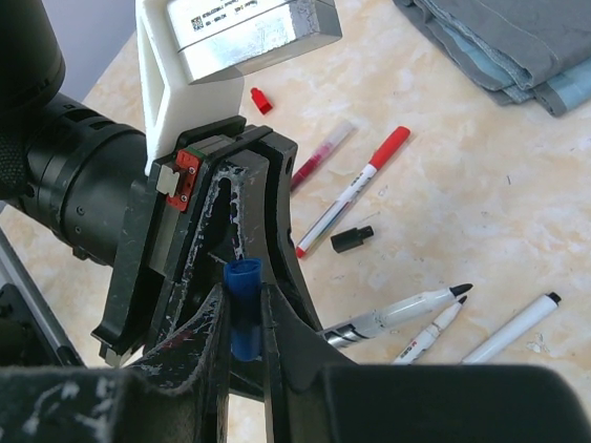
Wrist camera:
### If pixel rows were numbered from the bottom of the photo upward, which of the red cap seen at (x=258, y=98) or the black cap seen at (x=350, y=239) would sit on a lower-numbered row?
A. the black cap
B. the red cap
A

### Tapping the black cap seen at (x=350, y=239) on its left side as the camera sees it: will that move the black cap seen at (x=350, y=239) away from the red cap seen at (x=258, y=98)?
A. yes
B. no
A

### If the red cap seen at (x=258, y=98) were nudged slightly to the left from the camera's view, would the red cap seen at (x=258, y=98) and the black cap seen at (x=350, y=239) end up closer together or further apart?
A. closer together
B. further apart
B

### Suppose the image is a map with north at the bottom. Is the black cap seen at (x=350, y=239) north of the red cap seen at (x=258, y=98)?
A. yes
B. no
A

